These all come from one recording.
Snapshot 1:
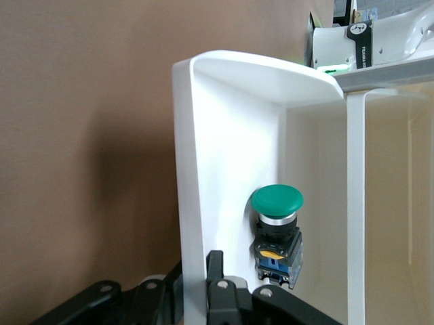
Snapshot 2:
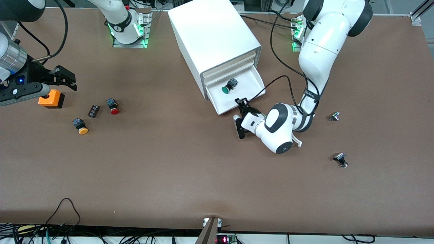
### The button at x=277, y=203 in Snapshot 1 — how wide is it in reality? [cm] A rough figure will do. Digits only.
4

